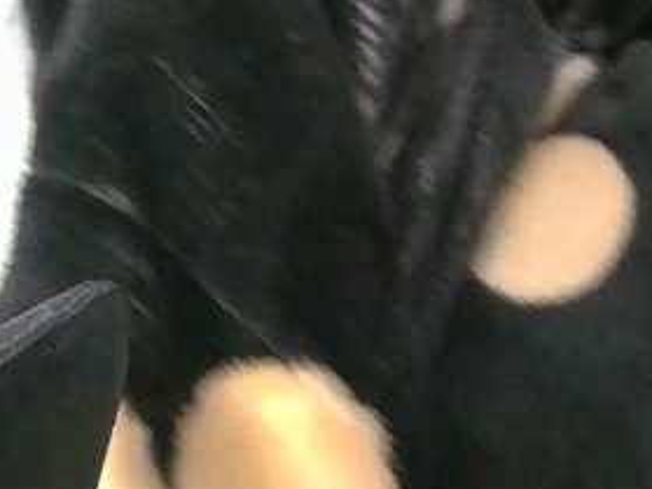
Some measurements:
Input: i need the depth for pixel (564, 314)
Roughly is fine. Say it as you would aloud.
Output: Two hundred twenty-one millimetres.
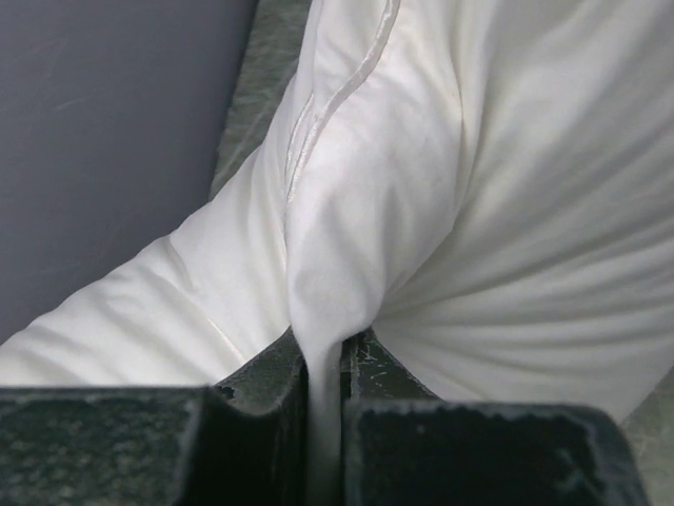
Input: i need the depth for pixel (164, 230)
Roughly is fine. Say it as you would aloud.
Output: Four hundred ninety-three millimetres.
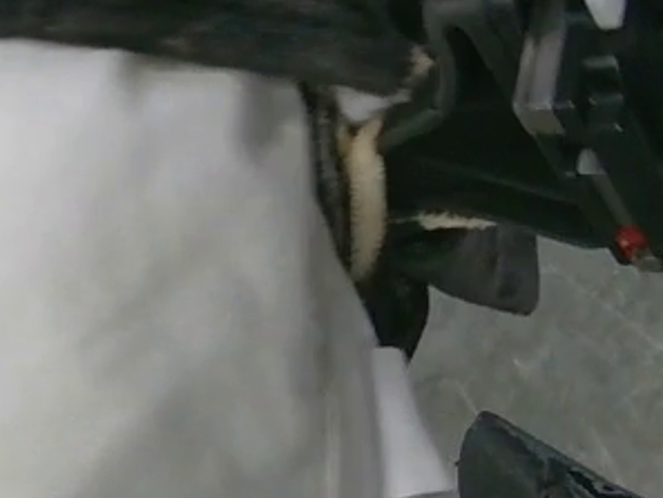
Input: i need the depth for pixel (199, 92)
Roughly is fine. Say it as you would aloud.
Output: Two hundred twenty-four millimetres.
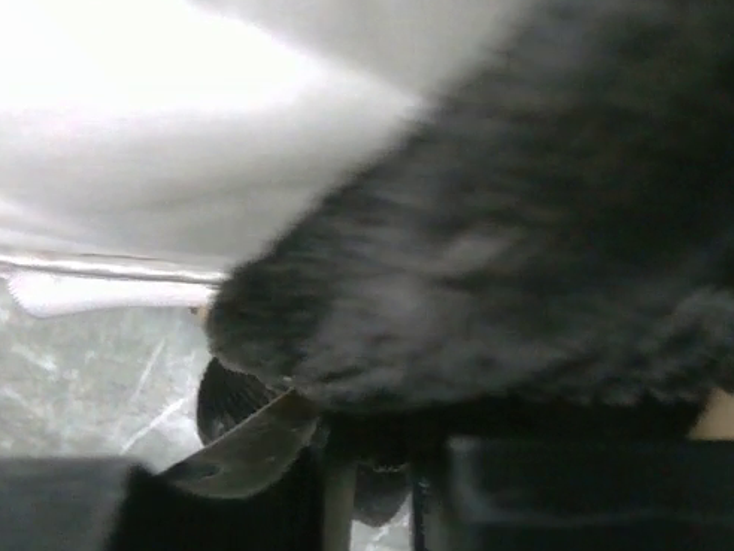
Input: i need the depth for pixel (108, 363)
Roughly is fine. Say it as you would aloud.
Output: Two hundred sixty-four millimetres.
